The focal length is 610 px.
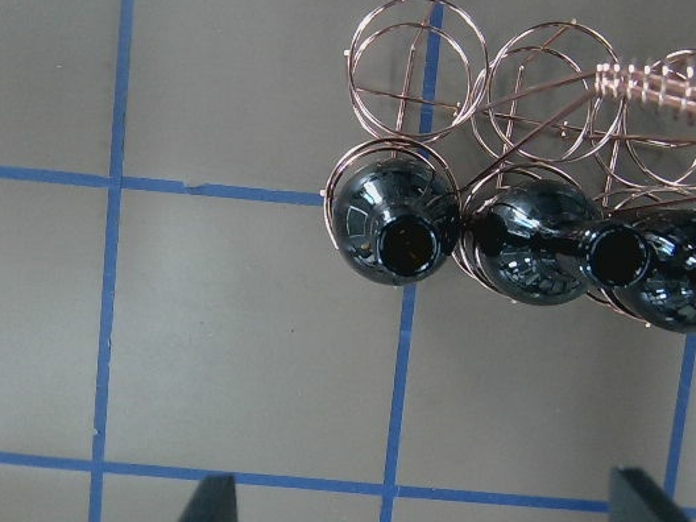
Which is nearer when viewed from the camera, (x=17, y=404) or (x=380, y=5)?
(x=380, y=5)

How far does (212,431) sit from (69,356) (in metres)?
0.134

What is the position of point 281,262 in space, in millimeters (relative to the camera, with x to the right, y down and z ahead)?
(-54, 2, 502)

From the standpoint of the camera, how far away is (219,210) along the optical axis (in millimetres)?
500

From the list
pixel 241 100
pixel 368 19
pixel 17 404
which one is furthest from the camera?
pixel 17 404

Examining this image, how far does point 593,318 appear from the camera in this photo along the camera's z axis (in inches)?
19.59

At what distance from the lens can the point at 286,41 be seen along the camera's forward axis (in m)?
0.485

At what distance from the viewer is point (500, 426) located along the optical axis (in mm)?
510

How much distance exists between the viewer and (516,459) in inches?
20.16

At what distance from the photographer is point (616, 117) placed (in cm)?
45.8

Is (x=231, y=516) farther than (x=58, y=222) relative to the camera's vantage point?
No

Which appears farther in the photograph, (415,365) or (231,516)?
(415,365)

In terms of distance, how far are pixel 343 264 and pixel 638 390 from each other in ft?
0.886

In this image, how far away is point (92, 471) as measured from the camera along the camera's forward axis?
20.70 inches

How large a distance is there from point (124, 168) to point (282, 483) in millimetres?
292

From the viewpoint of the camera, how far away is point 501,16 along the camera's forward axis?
477 mm

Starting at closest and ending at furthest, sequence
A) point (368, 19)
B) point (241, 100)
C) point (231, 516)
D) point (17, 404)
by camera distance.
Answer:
point (231, 516) < point (368, 19) < point (241, 100) < point (17, 404)

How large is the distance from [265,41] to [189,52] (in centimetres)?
6.1

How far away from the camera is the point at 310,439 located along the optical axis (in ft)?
1.695

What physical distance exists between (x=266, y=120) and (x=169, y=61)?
89 millimetres

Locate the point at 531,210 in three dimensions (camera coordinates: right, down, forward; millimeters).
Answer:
(94, -26, 309)

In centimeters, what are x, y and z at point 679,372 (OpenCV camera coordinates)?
(27.9, 9.4, 50.0)

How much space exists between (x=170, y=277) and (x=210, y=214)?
62 mm
